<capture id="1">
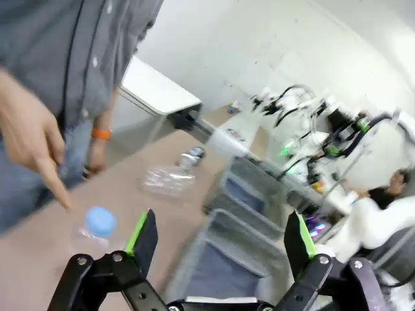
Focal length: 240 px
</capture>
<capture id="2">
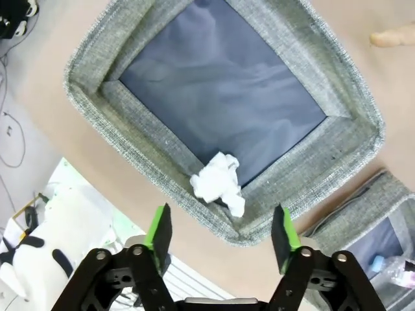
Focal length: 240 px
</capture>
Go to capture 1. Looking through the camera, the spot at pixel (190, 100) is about 1.391 m away.
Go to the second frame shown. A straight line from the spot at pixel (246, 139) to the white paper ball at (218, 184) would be 0.066 m long.
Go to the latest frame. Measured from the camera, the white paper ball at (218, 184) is 0.267 m away.
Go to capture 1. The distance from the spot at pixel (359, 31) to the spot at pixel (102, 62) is 3.297 m.
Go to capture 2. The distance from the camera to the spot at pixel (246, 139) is 0.285 m.
